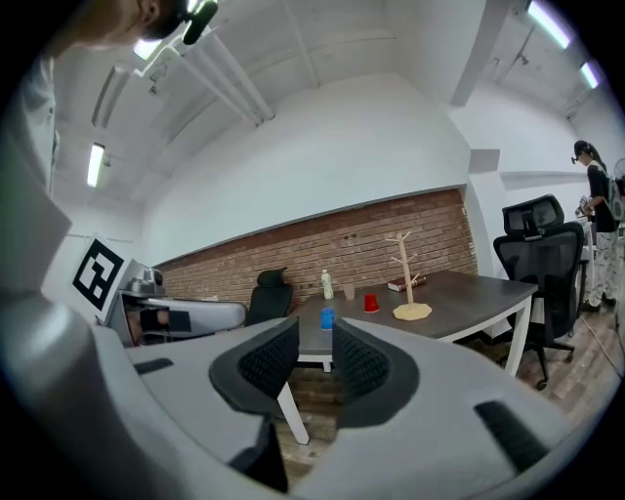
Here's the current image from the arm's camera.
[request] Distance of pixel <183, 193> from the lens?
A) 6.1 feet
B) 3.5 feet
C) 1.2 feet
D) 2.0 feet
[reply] A)
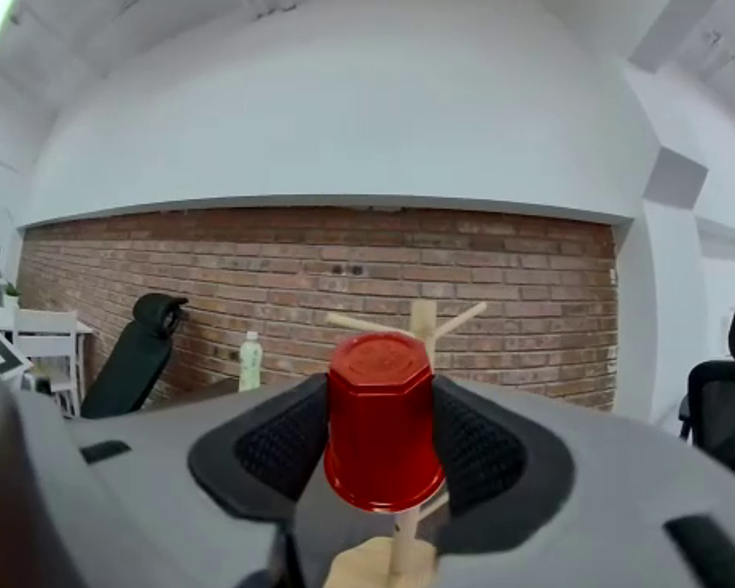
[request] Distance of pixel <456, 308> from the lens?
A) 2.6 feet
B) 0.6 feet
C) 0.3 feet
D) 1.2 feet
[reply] A)
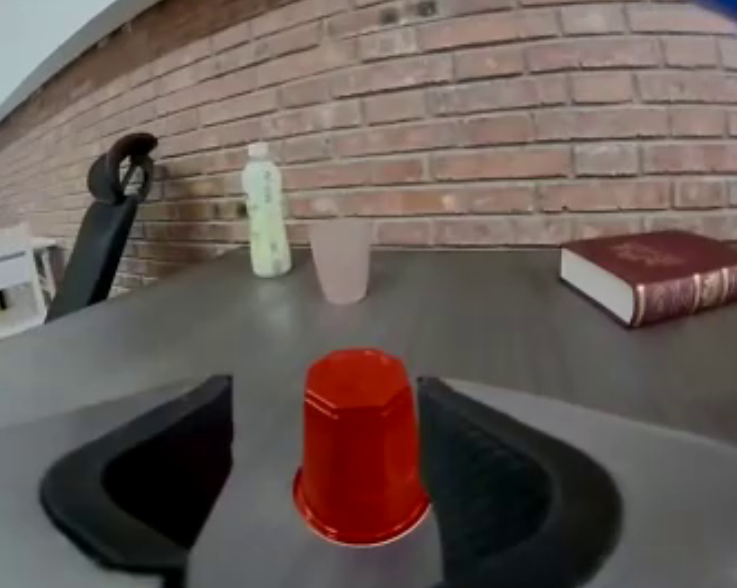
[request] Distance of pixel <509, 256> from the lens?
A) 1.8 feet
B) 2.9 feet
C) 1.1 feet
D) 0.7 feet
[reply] A)
